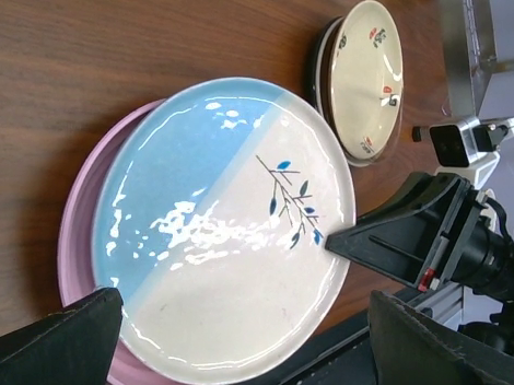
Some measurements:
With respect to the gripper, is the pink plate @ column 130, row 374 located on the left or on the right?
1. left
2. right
1
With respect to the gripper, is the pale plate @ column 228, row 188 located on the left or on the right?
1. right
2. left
2
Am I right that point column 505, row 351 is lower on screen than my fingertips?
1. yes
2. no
1
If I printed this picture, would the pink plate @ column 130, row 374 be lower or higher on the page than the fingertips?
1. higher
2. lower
2
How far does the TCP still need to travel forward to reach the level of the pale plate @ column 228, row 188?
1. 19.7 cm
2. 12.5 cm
2
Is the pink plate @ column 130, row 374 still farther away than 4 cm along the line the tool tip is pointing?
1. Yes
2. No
2
